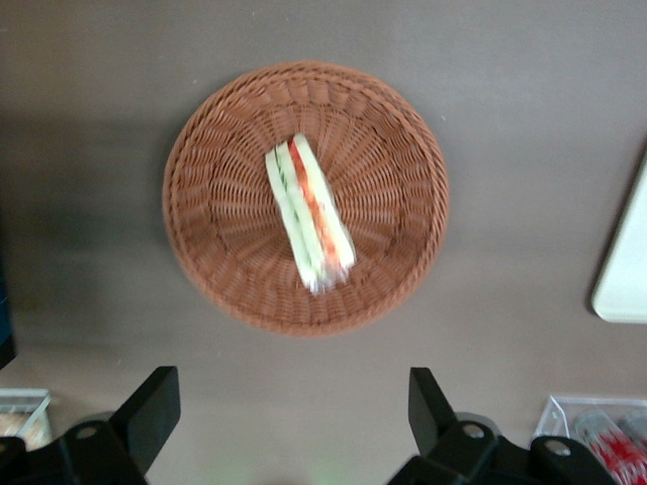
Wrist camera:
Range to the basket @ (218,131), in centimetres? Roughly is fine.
39 centimetres
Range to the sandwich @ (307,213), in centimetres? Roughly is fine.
37 centimetres
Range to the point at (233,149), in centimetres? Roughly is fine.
42 centimetres
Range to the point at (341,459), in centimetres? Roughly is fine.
62 centimetres
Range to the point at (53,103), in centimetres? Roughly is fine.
40 centimetres
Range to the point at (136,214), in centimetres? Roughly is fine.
45 centimetres
